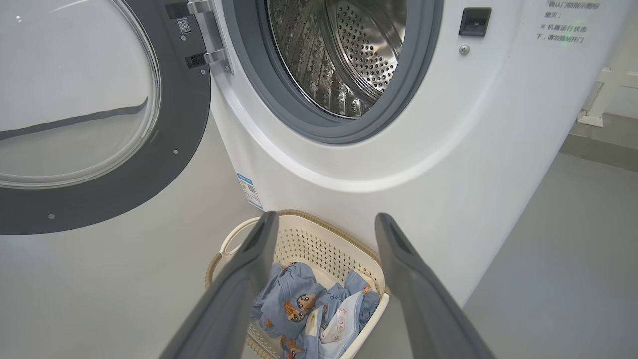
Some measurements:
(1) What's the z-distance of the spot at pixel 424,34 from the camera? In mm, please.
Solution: 222 mm
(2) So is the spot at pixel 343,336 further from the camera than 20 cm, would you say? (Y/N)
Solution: Y
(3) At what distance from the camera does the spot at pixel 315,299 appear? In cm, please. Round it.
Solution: 43 cm
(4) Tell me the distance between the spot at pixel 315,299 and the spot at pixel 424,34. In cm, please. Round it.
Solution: 41 cm
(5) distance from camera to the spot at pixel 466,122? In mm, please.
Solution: 230 mm
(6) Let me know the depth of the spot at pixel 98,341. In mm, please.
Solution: 454 mm
